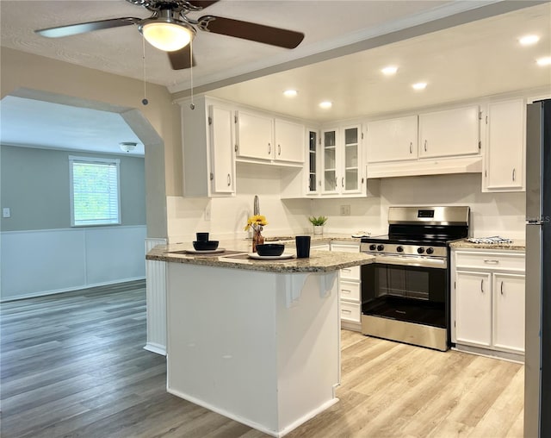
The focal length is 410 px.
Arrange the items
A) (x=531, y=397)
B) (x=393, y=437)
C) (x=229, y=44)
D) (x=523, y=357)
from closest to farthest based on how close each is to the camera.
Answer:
(x=531, y=397)
(x=393, y=437)
(x=229, y=44)
(x=523, y=357)

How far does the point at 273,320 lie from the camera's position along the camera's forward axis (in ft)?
7.36

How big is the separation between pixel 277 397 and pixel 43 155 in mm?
5767

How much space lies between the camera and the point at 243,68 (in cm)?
310

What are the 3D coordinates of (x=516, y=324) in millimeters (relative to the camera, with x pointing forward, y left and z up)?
(3230, -1887, -827)

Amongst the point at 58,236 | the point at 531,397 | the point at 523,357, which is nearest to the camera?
the point at 531,397

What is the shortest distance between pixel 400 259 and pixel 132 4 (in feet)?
9.52

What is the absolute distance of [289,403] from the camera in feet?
7.57

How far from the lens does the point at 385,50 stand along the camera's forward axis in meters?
2.50

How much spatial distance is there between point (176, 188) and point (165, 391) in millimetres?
1691

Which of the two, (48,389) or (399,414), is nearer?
(399,414)

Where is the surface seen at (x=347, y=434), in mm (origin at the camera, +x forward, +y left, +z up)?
(2246, -392, -1176)

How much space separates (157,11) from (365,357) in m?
2.90

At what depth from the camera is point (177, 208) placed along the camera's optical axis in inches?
144

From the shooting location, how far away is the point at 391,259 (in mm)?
3836

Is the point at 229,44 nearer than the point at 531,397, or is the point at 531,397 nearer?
the point at 531,397

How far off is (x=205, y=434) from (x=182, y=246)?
4.79 ft

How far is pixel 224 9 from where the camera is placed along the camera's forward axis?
2.21m

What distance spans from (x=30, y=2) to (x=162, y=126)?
155 cm

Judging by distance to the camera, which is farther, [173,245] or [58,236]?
[58,236]

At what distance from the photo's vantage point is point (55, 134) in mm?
5355

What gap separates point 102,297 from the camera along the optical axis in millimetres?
6055

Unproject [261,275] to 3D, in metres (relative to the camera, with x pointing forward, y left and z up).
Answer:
(2.28, 0.08, -0.31)
